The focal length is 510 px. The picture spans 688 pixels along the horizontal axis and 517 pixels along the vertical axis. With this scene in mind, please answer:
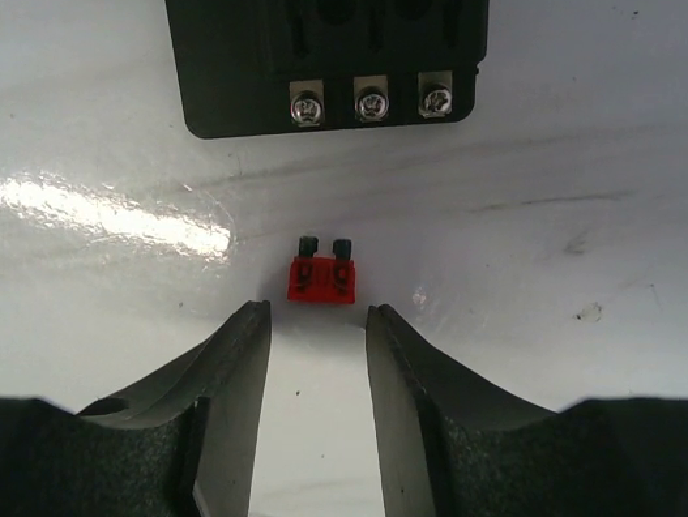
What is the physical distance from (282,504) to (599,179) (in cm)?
14.9

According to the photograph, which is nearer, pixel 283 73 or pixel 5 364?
pixel 283 73

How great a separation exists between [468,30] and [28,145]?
11.0 centimetres

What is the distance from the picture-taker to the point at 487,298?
0.151m

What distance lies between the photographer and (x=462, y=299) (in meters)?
0.151

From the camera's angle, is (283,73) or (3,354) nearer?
(283,73)

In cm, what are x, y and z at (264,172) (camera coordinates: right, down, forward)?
(-2.1, -2.2, 13.3)

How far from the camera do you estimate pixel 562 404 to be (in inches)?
6.64

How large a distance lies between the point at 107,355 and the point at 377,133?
0.105 m

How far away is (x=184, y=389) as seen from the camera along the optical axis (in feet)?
0.270

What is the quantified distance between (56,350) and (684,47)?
0.190 m

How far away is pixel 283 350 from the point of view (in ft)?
0.514

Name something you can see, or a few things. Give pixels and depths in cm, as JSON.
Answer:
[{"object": "fuse box", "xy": [324, 34], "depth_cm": 10.2}, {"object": "loose red fuse", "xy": [321, 278], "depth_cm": 14.3}]

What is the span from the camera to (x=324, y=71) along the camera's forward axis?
10.5 centimetres

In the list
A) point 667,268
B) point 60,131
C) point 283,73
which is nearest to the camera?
point 283,73

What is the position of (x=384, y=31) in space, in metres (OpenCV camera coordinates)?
(0.008, -0.045, 0.102)

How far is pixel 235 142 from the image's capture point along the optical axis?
0.130m

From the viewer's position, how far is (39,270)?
0.143 meters
